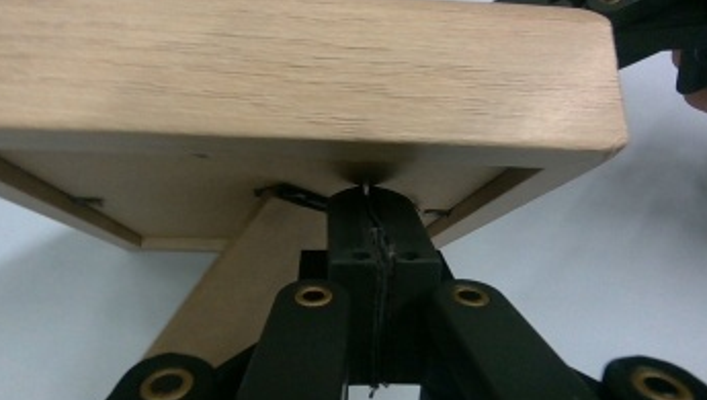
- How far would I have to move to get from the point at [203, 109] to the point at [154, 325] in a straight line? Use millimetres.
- roughly 116 mm
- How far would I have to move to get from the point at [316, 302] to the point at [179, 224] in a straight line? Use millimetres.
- roughly 104 mm
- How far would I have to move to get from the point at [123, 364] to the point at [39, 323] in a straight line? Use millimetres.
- roughly 37 mm
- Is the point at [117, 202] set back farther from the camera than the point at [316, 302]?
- yes
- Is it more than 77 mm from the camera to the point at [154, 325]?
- yes
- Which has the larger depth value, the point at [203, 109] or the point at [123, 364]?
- Looks like the point at [123, 364].
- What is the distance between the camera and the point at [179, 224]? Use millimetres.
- Somewhere near 154 mm.
